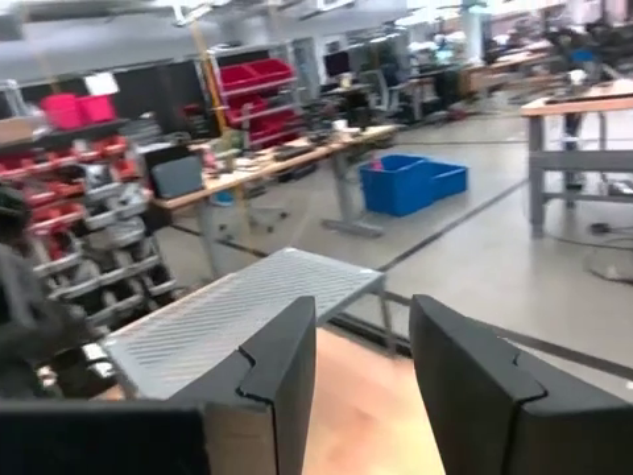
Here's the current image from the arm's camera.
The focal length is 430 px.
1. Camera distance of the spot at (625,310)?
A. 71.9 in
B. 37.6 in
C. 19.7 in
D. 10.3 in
A
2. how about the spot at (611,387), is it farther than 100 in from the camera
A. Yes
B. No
B
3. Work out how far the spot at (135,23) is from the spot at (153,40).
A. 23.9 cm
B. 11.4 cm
A
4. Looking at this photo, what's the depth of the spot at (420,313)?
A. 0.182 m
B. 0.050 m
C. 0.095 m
C
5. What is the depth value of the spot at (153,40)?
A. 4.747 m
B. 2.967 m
A
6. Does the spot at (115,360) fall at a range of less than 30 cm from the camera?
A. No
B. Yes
A
